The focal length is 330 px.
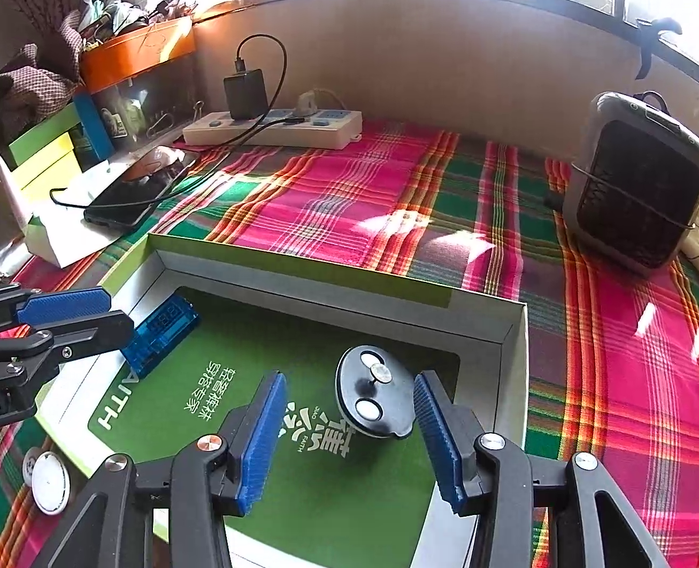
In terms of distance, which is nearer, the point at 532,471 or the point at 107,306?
the point at 532,471

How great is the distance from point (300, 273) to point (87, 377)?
0.160 m

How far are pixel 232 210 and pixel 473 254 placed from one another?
0.642 ft

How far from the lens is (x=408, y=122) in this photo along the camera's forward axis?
413 millimetres

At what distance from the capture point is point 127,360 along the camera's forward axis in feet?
0.509

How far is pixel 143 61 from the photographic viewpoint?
0.364 m

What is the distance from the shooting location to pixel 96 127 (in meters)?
0.419

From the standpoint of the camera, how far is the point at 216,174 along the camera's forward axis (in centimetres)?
33.0

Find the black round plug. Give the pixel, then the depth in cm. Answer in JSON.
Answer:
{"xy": [376, 397], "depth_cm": 13.4}

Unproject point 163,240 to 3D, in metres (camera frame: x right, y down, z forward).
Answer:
(-0.128, -0.031, 0.200)

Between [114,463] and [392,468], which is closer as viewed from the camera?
[114,463]

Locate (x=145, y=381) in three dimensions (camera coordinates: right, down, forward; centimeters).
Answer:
(-11.9, 5.6, 15.9)

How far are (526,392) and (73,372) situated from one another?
248 mm

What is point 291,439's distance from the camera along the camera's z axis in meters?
0.139

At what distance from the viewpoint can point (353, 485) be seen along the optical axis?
0.123m

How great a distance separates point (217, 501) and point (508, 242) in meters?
0.245

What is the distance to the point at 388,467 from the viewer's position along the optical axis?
0.422ft

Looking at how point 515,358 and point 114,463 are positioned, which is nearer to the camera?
point 114,463
